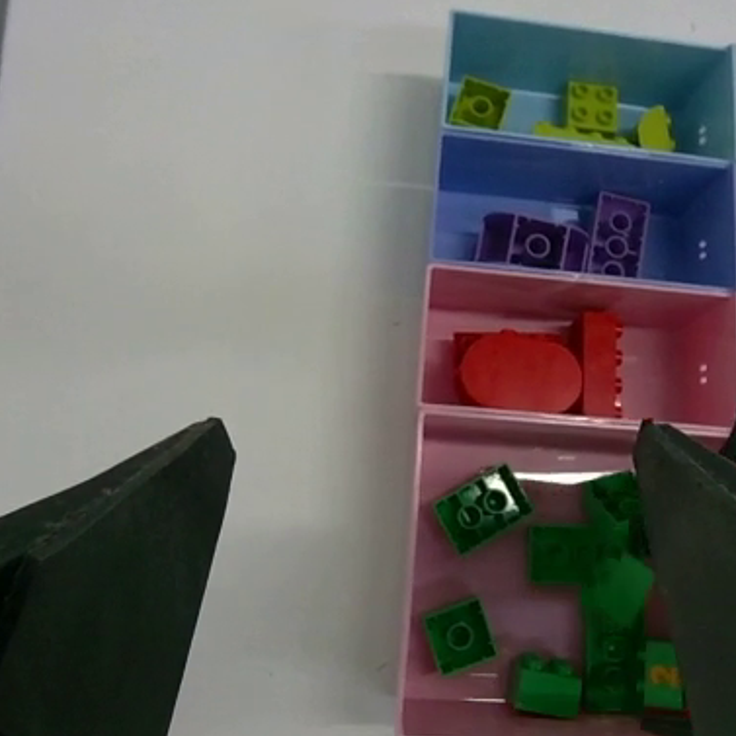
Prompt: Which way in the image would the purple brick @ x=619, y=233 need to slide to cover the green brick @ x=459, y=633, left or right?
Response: left

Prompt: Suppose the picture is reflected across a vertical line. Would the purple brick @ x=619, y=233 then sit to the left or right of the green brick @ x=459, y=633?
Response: left

